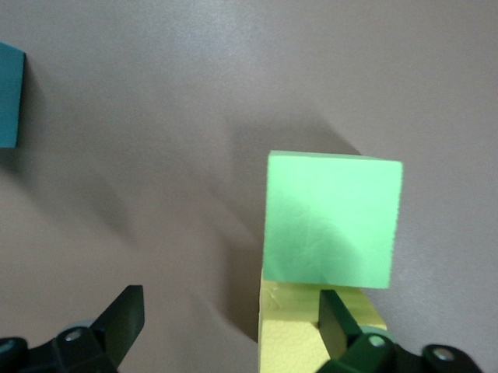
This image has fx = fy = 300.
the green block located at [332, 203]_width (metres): 0.058
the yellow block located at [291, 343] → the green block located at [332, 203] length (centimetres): 6.8
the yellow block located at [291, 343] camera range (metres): 0.140
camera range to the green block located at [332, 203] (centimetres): 13.4
